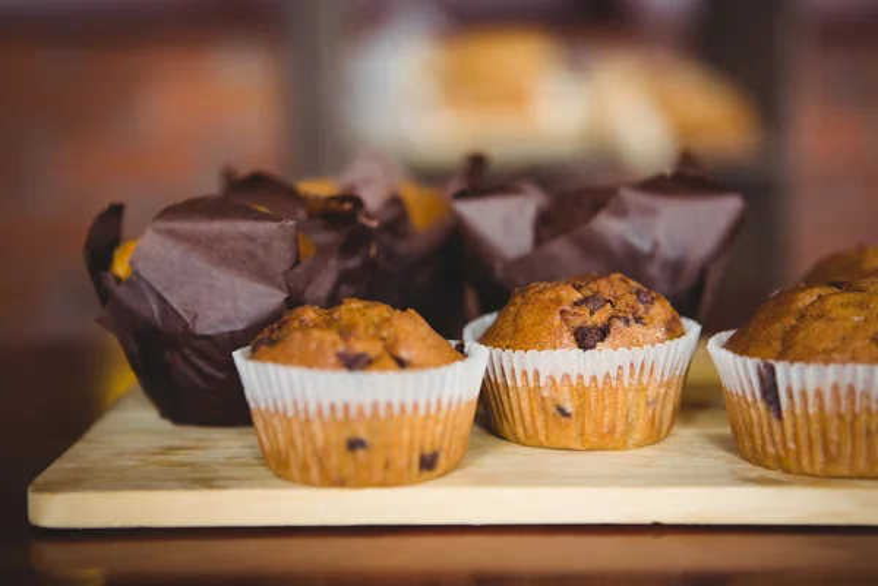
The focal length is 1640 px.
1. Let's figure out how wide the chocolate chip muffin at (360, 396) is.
6.4 centimeters
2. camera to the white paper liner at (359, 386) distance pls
44.6 centimeters
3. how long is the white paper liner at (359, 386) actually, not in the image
6.4 centimeters
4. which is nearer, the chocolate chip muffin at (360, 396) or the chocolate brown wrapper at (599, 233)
the chocolate chip muffin
